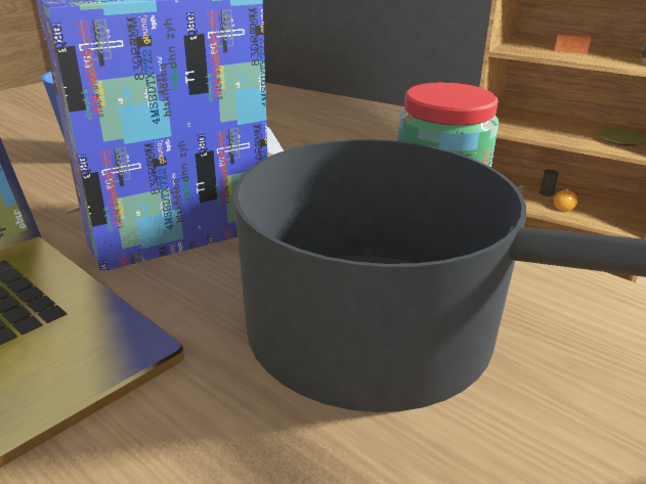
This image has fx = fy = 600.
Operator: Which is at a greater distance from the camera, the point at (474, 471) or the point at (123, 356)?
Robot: The point at (123, 356).
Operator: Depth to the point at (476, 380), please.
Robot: Approximately 0.423 metres.
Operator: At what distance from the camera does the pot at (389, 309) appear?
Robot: Approximately 0.352 metres.
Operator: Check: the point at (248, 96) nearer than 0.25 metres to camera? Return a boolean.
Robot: False
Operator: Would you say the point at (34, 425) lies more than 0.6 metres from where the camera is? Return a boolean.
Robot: False
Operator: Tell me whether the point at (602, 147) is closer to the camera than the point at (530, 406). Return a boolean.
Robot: False
